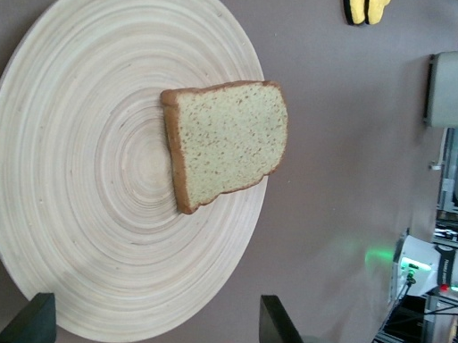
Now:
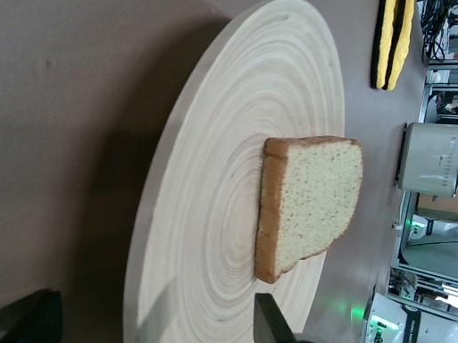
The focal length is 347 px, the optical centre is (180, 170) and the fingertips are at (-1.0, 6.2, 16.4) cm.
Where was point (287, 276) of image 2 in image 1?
[213, 209]
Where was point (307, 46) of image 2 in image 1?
[178, 4]
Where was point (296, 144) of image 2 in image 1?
[187, 92]
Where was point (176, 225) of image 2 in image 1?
[46, 164]
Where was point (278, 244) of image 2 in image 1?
[187, 180]
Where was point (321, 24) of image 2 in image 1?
out of view
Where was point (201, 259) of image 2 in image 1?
[97, 193]
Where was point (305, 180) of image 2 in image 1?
[208, 123]
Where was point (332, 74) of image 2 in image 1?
[226, 24]
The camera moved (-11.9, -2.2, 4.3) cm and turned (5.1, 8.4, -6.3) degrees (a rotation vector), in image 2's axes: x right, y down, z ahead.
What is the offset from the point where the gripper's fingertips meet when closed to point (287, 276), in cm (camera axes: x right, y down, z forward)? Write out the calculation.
Same point in image 1: (213, 209)
Lens distortion: small
With the camera's turn undone = (213, 209) rotated by (-5.1, -8.4, 6.3) degrees = (156, 241)
Disparity in x = 156 - 287 = -131 px
Pixels from centre = 156 - 180 = -24 px
Depth = (focal length * move right - pixels from centre * move ahead) / disparity = (347 * (-11.9) - (-24) * 4.3) / (-131) = (-4129.3 - (-103.2)) / (-131) = -4026.1 / (-131) = 30.7 cm
Right of the camera = (x - centre x) * depth / focal length = (287 - 180) * 30.7 / 347 = 9.5 cm
Down from the camera = (y - centre y) * depth / focal length = (276 - 170) * 30.7 / 347 = 9.4 cm
Offset = (right, down, depth) - fingertips = (9.5, 9.4, 30.7) - (-1.0, 6.2, 16.4) = (10.5, 3.2, 14.3) cm
Between the fingers? no
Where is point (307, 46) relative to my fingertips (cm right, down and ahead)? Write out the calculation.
Same point in image 1: (178, 4)
Lens distortion: small
With the camera's turn undone = (178, 4) rotated by (-5.1, -8.4, 6.3) degrees = (144, 37)
Disparity in x = 144 - 307 = -163 px
Pixels from centre = 144 - 180 = -36 px
Depth = (focal length * move right - pixels from centre * move ahead) / disparity = (347 * (-11.9) - (-36) * 4.3) / (-163) = (-4129.3 - (-154.8)) / (-163) = -3974.5 / (-163) = 24.4 cm
Right of the camera: about 9.0 cm
Down from the camera: about -8.9 cm
Offset = (right, down, depth) - fingertips = (9.0, -8.9, 24.4) - (-1.0, 6.2, 16.4) = (10.0, -15.1, 8.0) cm
Between the fingers? no
